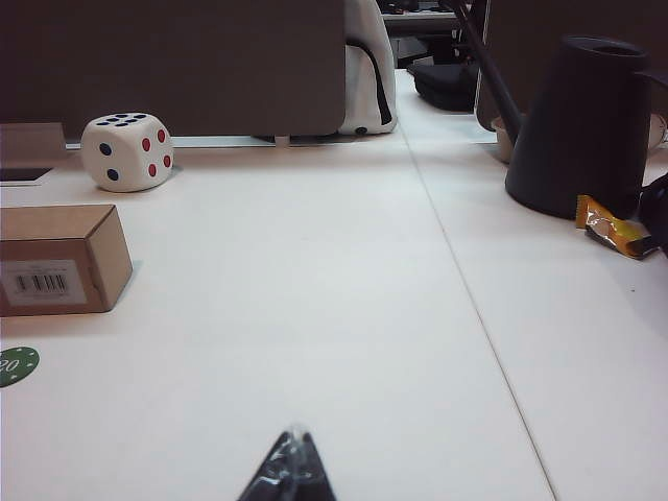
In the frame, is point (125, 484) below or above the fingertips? below
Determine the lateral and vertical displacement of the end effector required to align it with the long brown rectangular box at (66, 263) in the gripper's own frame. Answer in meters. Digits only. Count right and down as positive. (-0.202, 0.116)
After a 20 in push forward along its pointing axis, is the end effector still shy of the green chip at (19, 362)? no
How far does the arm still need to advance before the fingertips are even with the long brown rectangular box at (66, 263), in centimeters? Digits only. 23.5
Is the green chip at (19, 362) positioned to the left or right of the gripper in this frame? left
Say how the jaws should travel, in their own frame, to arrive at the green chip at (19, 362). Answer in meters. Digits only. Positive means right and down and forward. (-0.218, 0.158, 0.174)
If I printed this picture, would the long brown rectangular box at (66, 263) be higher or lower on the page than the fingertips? higher
